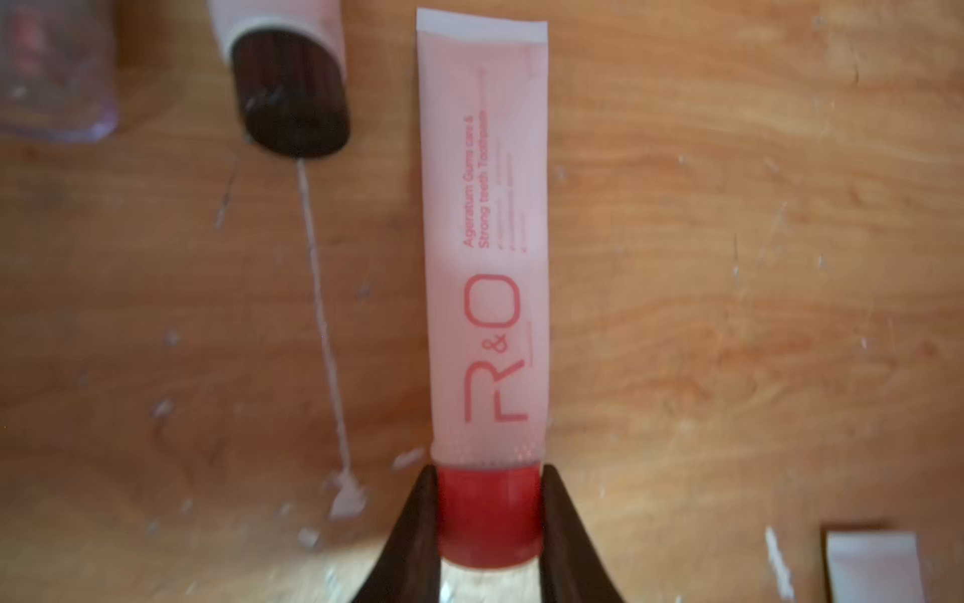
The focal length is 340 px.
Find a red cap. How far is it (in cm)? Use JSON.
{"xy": [490, 503], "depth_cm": 7.9}
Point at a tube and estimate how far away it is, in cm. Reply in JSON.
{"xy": [279, 38], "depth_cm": 8.6}
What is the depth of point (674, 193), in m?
0.144
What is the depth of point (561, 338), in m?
0.126
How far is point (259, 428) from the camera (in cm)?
10.1
